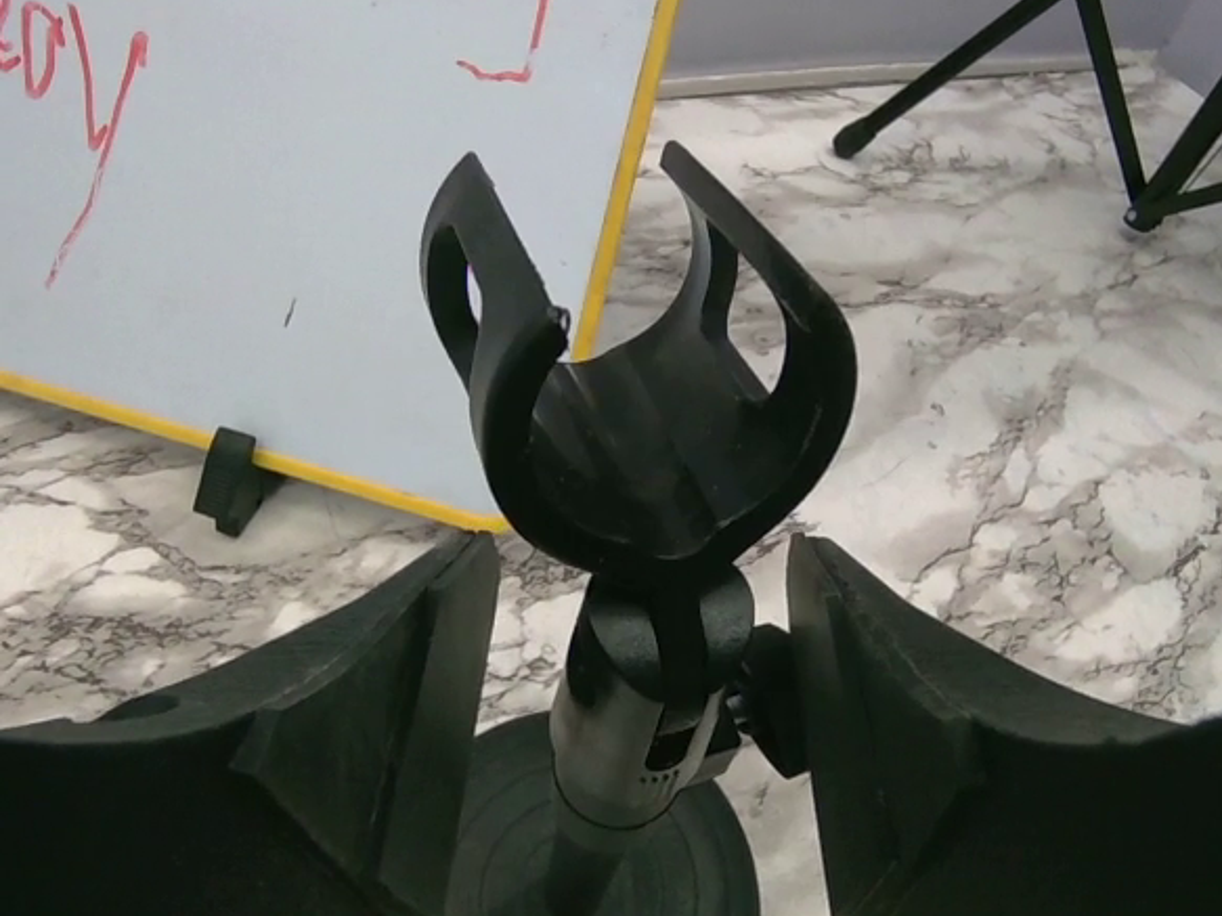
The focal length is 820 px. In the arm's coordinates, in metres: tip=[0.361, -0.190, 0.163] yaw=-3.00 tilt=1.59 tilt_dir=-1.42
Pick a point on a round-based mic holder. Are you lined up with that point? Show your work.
Round-based mic holder: at (640, 462)
Spot straight below the gripper: (640, 556)
Error right in the picture ≈ -0.005 m
Error up in the picture ≈ -0.010 m, after correcting for the viewing angle (in raw pixels, the point is above the landing spot)
Picture right, in the arm's axes = (cos(yaw), sin(yaw)) = (cos(-3.00), sin(-3.00)) = (-0.990, -0.141)
Picture up, in the arm's axes = (-sin(yaw), cos(yaw)) = (0.141, -0.990)
Move = error right × picture right + error up × picture up = -0.005 × (-0.990, -0.141) + (-0.010) × (0.141, -0.990) = (0.004, 0.011) m
Goal = tip + move = (0.361, -0.190) + (0.004, 0.011) = (0.365, -0.179) m
Length of the move = √(0.004² + 0.011²) = 0.012 m
Lined up (within 0.02 m)? 0.012 < 0.02, so yes
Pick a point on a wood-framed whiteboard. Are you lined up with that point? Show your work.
Wood-framed whiteboard: at (239, 118)
Spot straight below the gripper: (640, 556)
Error right in the picture ≈ -0.135 m
Error up in the picture ≈ 0.175 m
Picture right, in the arm's axes = (cos(yaw), sin(yaw)) = (cos(-3.00), sin(-3.00)) = (-0.990, -0.141)
Picture up, in the arm's axes = (-sin(yaw), cos(yaw)) = (0.141, -0.990)
Move = error right × picture right + error up × picture up = -0.135 × (-0.990, -0.141) + 0.175 × (0.141, -0.990) = (0.158, -0.154) m
Goal = tip + move = (0.361, -0.190) + (0.158, -0.154) = (0.519, -0.344) m
Length of the move = √(0.158² + (-0.154)²) = 0.221 m
Lined up (within 0.02 m)? 0.221 ≥ 0.02, so no
